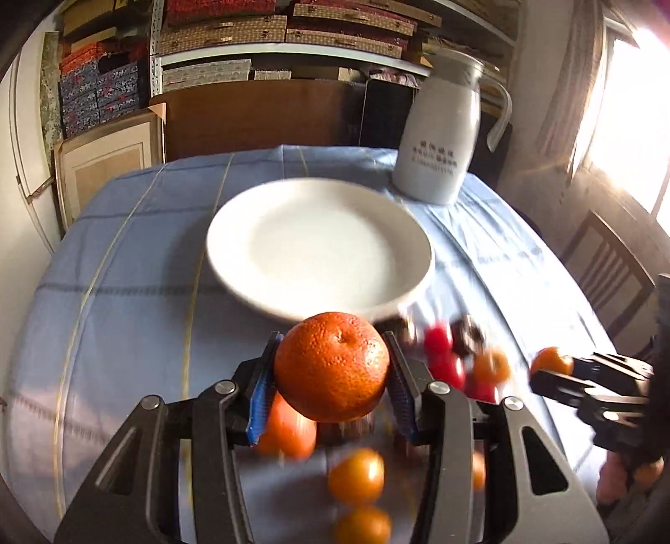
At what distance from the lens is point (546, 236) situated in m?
1.132

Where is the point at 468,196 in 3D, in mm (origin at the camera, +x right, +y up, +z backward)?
(309, 179, -502)

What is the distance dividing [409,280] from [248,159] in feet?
1.391

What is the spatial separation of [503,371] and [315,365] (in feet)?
0.660

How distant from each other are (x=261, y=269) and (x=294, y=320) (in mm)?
97

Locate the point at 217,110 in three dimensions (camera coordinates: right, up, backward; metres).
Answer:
(-0.478, 0.696, -0.843)

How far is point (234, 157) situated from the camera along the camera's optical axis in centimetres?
49.5

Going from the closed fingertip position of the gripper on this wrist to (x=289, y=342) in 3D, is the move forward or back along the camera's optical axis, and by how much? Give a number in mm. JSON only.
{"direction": "back", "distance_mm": 39}

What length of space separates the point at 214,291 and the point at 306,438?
17.6cm

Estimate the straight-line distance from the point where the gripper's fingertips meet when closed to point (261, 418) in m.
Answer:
0.064

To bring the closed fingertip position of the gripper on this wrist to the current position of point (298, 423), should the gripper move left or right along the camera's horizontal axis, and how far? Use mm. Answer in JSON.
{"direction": "left", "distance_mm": 20}

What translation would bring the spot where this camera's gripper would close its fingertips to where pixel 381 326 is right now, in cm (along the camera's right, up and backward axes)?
(4.4, -0.9, -8.7)

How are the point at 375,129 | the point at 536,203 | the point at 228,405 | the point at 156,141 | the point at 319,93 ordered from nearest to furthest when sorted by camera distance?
the point at 228,405 < the point at 156,141 < the point at 319,93 < the point at 375,129 < the point at 536,203

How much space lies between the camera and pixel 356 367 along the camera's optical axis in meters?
0.084

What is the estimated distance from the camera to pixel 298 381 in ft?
0.272

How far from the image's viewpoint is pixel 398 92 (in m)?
0.907

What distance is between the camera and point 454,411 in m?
0.059

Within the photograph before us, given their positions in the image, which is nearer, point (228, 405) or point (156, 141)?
point (228, 405)

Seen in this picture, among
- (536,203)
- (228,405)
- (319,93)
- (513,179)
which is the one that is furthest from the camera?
(513,179)

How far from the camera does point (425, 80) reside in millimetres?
337

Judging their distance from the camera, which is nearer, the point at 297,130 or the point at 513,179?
the point at 297,130

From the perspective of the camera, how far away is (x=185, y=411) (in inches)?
2.56

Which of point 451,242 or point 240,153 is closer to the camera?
point 451,242

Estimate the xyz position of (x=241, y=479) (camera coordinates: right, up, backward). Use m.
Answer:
(-0.065, -0.147, -0.134)

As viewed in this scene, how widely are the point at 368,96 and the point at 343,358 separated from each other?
1162mm

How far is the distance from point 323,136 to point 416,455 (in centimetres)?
119.2

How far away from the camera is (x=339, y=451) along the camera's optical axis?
16.0 cm
